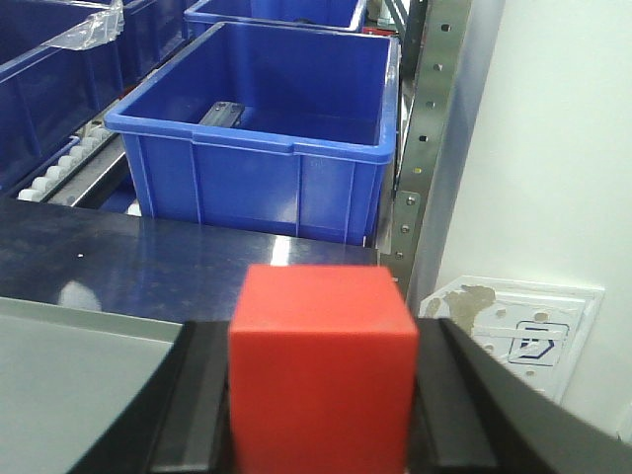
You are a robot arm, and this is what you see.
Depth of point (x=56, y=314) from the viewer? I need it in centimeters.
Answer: 46.4 centimeters
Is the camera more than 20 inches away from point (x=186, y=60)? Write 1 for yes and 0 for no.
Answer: 1
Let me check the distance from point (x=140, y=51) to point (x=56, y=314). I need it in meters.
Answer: 0.748 meters
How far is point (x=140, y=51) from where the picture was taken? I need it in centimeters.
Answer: 104.8 centimeters
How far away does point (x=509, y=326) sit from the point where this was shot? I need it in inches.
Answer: 35.8 inches
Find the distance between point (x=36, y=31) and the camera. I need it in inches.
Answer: 39.5 inches
